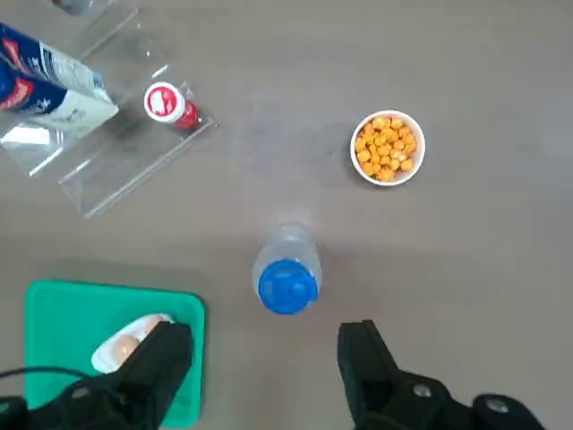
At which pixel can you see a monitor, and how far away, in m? There isn't a monitor in this view.
